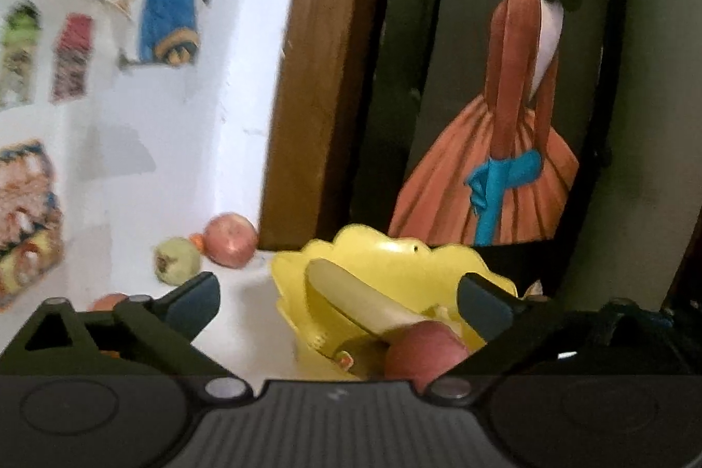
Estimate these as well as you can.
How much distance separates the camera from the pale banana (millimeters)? Looks like 282 mm.
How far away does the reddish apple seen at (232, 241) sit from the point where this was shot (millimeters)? Roughly 438 mm from the viewpoint.
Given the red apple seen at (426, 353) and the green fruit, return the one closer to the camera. The red apple.
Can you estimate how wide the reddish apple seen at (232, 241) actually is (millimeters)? The reddish apple seen at (232, 241): about 68 mm.
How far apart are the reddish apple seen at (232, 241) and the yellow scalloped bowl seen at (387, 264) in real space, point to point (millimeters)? I'd say 187 mm.
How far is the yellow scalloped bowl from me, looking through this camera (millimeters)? Its depth is about 369 mm.
